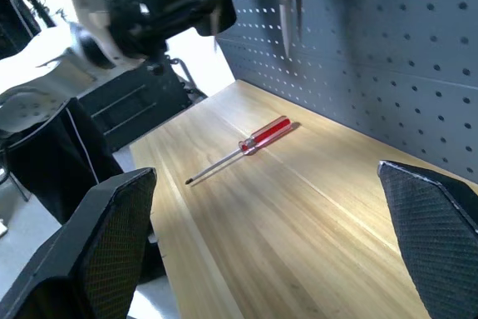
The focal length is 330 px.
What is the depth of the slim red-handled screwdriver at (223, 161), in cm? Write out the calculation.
Real span ~ 17.6 cm
Endpoints: (188, 184), (289, 120)
Span in the image = sqrt((289 - 188)**2 + (184 - 120)**2) = 120 px
Distance from the camera = focal length * real span / span in the image = 330 * 17.6 / 120 = 48.4 cm
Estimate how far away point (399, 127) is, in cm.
34.4
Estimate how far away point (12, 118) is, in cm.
30.9
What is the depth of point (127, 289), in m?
0.076
